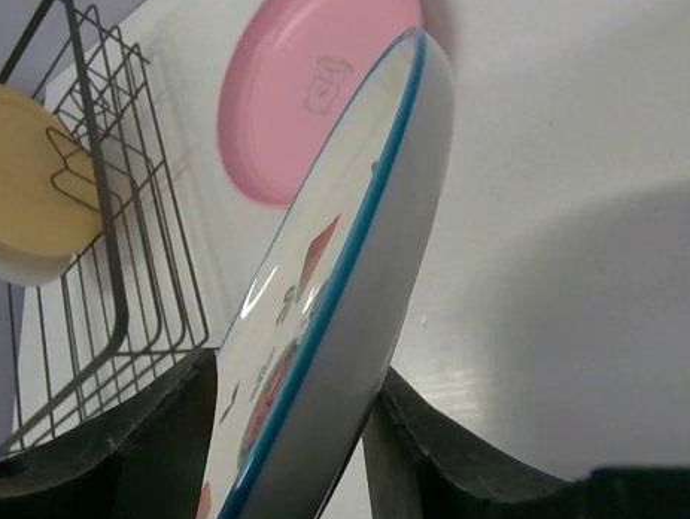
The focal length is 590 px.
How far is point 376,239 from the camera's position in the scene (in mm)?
97

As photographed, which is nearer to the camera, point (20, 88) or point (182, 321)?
point (182, 321)

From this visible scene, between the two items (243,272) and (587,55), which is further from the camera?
(243,272)

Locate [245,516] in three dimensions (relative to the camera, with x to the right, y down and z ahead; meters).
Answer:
(-0.015, 0.038, 0.083)

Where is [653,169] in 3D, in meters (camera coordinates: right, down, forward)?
(0.151, -0.044, 0.296)

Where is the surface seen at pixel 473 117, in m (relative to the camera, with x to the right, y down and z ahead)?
(0.078, -0.087, 0.368)

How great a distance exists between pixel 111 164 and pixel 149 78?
105 millimetres

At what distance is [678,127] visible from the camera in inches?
11.56

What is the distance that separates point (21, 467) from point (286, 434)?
3.7cm

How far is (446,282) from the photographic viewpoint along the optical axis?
35.6cm

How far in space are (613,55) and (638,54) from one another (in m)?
0.012

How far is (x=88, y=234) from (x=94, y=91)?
24.4cm

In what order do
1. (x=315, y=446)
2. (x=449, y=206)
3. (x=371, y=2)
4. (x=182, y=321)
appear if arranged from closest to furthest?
(x=315, y=446)
(x=449, y=206)
(x=371, y=2)
(x=182, y=321)

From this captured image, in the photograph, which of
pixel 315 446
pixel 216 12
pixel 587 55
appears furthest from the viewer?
pixel 216 12

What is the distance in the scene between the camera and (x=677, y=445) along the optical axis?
265mm

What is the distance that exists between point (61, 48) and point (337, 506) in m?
0.691

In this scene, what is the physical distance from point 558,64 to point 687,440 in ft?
0.679

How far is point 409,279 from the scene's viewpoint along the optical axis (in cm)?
10.2

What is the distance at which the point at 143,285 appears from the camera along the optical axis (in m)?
0.564

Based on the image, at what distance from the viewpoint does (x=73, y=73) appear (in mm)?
776

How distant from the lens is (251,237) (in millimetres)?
479

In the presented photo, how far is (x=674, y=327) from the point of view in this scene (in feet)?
0.906
